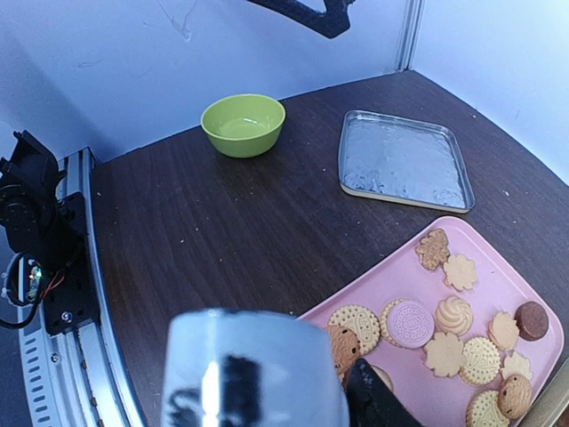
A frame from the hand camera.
> Keeping the green bowl near (242,124) where it is, which way must the pink cookie be moved to reach it, right or left?
left
> If the silver tray near (394,159) stays put, does the pink cookie need a nudge closer to the camera or farther from the camera to meet it?
farther
> Relative position in the image: is the silver tray near (394,159) right or left of the green bowl near (242,124)?
right
> Does the green bowl near (242,124) lie closer to the camera than the pink cookie, or farther from it?
farther
> In the image, should the green bowl near (242,124) move up or down to reach the pink cookie?
down
